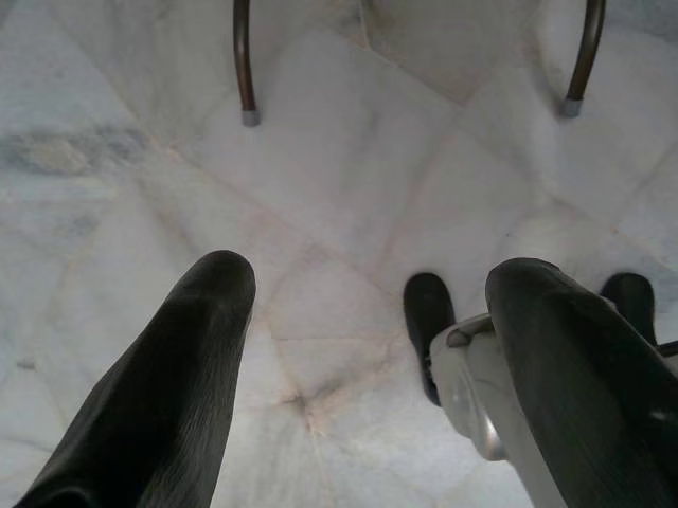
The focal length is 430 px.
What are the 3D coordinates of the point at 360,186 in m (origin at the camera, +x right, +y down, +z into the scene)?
(0.027, -0.099, 0.639)

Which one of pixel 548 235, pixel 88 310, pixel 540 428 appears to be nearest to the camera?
pixel 540 428

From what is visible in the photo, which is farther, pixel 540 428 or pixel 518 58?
pixel 518 58

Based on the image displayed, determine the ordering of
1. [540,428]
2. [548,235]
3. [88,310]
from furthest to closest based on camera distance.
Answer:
[88,310] > [548,235] > [540,428]

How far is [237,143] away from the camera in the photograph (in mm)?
654

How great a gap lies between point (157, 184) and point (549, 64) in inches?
24.26

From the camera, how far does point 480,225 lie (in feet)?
2.047

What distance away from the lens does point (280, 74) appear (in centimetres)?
65.3

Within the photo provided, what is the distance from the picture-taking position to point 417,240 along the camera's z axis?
630mm

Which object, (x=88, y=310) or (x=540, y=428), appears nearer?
(x=540, y=428)

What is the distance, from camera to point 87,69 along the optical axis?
69.4 centimetres

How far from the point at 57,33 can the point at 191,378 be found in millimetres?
865

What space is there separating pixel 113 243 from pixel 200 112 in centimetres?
24.6

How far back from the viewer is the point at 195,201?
0.660 m

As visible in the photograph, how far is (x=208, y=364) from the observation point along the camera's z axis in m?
0.069

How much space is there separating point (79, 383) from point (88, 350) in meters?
0.054

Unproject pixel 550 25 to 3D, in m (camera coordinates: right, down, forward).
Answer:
(0.304, -0.333, 0.627)

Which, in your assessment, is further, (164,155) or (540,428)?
(164,155)

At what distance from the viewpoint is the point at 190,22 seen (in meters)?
0.675

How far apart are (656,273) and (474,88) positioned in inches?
14.61

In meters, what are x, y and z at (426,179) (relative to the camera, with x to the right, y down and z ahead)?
(0.123, -0.109, 0.633)

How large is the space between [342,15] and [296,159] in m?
0.229

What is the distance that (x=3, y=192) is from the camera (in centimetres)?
70.4
